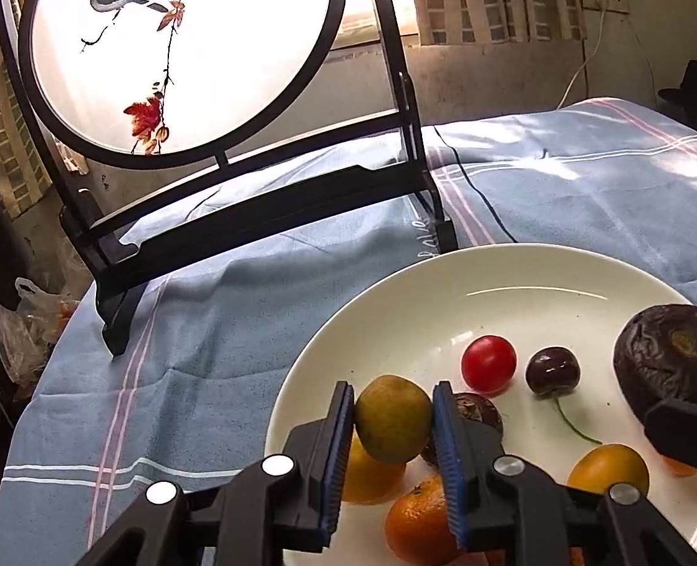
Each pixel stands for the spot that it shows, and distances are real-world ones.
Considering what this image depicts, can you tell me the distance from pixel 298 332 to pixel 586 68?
3.584 feet

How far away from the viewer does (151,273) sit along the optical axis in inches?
14.58

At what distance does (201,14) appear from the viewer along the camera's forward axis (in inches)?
9.50

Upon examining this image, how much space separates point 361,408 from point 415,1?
2.862ft

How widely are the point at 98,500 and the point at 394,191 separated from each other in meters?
0.360

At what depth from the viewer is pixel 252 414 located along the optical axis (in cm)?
23.7

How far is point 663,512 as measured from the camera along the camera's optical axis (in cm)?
10.8

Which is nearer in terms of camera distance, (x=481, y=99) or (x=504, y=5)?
(x=504, y=5)

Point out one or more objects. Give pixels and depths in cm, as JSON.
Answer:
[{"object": "black-framed round screen", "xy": [178, 15], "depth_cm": 23.6}, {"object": "glossy red cherry tomato", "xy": [489, 364], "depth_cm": 18.4}, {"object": "soft blue tablecloth", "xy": [209, 339], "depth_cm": 29.7}, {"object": "shiny dark cherry", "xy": [553, 369], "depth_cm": 17.1}, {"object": "plate", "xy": [396, 300], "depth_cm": 24.3}, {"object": "smooth yellow-orange round fruit", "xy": [609, 469], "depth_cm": 11.1}]

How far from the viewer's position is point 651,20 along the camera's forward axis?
69.6cm

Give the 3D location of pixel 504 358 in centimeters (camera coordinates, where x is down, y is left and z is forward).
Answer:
(3.9, -8.0, 18.4)

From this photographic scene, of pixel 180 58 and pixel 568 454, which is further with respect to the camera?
pixel 180 58

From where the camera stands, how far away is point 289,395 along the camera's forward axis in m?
0.197

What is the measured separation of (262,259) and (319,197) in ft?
0.272

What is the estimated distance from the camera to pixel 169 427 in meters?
0.231

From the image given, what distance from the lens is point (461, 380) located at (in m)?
0.206

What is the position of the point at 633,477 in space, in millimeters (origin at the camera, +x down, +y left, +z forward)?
(77, -110, 105)

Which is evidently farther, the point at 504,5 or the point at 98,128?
the point at 504,5
